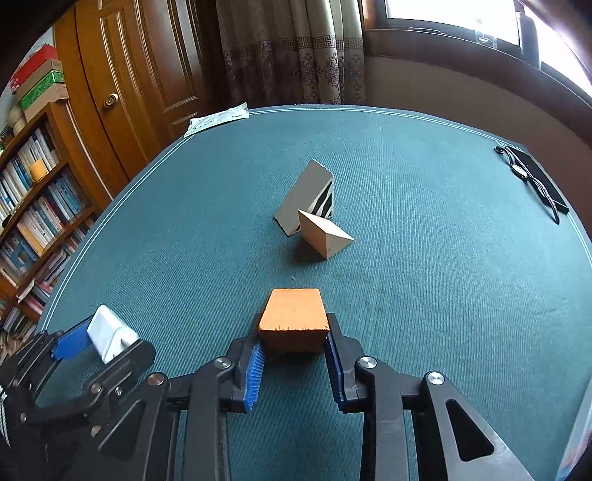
What distance is the grey wedge at x=305, y=196 from the camera at (centimeters)? Leave out the unit.
16.6

What does the orange wedge at x=294, y=311 measure across (centimeters)? Leave out the unit.
3.1

What's the distance between the grey wedge at x=305, y=196 and the tan wedge at x=324, y=235 (centimeters)? Leave out the unit.
4.2

